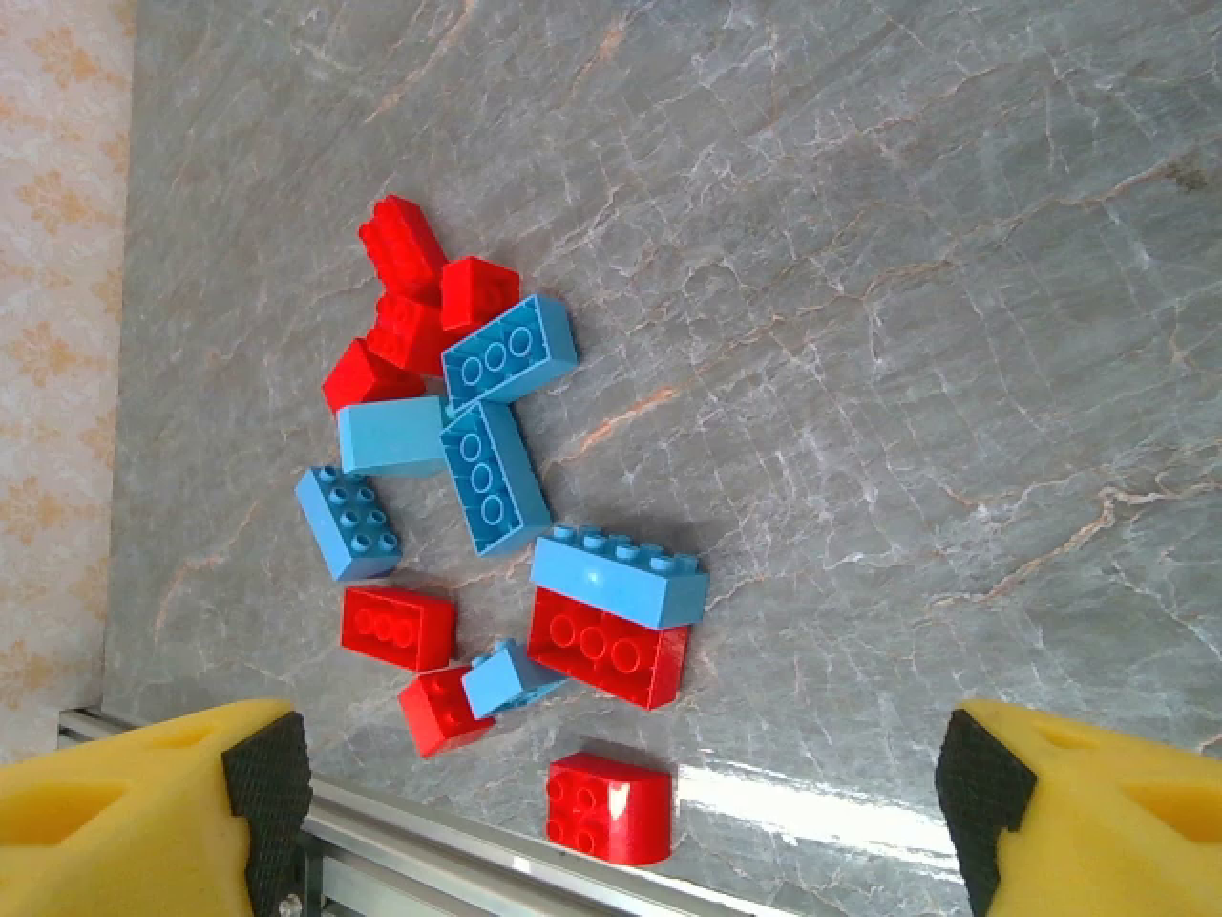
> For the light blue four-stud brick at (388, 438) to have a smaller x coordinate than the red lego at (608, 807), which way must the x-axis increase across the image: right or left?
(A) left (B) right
(B) right
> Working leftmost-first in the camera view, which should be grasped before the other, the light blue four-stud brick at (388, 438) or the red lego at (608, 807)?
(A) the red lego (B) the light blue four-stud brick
(B) the light blue four-stud brick
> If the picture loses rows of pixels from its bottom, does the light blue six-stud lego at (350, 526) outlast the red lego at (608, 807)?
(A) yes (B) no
(A) yes
